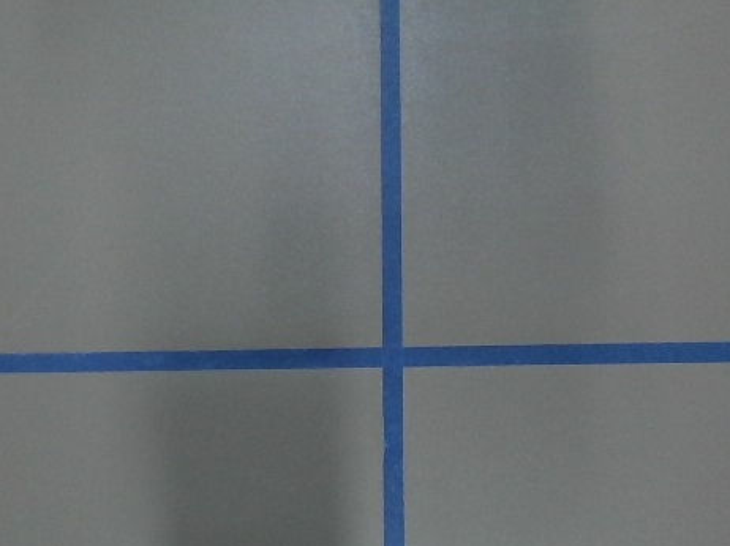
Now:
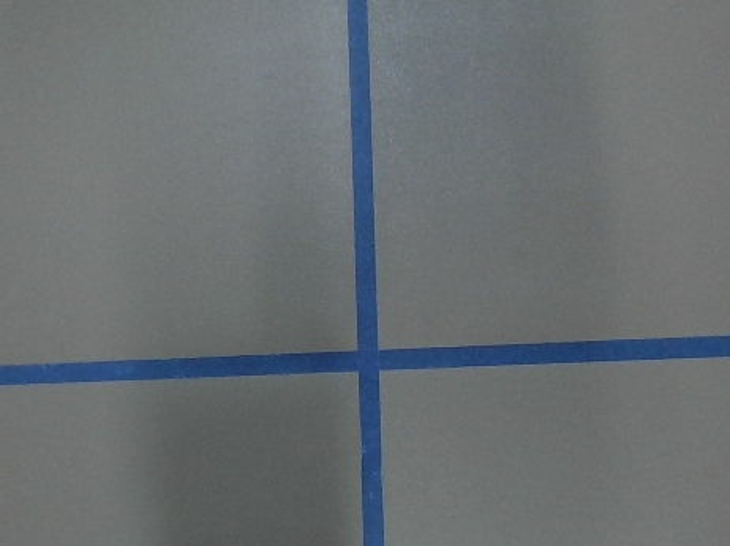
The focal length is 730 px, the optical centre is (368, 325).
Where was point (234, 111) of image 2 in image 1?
[266, 109]
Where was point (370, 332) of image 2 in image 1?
[395, 329]
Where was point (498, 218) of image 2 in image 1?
[522, 221]
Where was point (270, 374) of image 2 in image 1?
[296, 368]
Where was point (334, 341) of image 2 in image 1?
[359, 338]
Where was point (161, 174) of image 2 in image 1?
[193, 169]
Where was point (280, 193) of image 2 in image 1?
[309, 191]
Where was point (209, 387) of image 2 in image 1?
[236, 379]
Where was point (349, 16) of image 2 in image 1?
[381, 19]
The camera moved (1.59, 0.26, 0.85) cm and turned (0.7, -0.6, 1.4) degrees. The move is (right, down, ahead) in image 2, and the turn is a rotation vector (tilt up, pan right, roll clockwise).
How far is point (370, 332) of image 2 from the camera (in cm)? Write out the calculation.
Same point in image 1: (395, 329)
Lens distortion: small
Corrected for the turn = (395, 329) rotated by (-0.7, 0.6, -1.4) degrees = (403, 337)
Disparity in x = 403 - 370 = 33 px
Pixels from centre = 403 - 368 = 35 px
Depth = (focal length * move right - pixels from centre * move ahead) / disparity = (730 * 1.59 - 35 * 0.85) / 33 = (1160.7 - 29.75) / 33 = 1130.95 / 33 = 34.3 cm
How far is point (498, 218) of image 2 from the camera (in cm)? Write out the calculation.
Same point in image 1: (522, 221)
Lens distortion: small
Corrected for the turn = (522, 221) rotated by (-0.7, 0.6, -1.4) degrees = (527, 226)
Disparity in x = 527 - 498 = 29 px
Pixels from centre = 527 - 368 = 159 px
Depth = (focal length * move right - pixels from centre * move ahead) / disparity = (730 * 1.59 - 159 * 0.85) / 29 = (1160.7 - 135.15) / 29 = 1025.55 / 29 = 35.4 cm
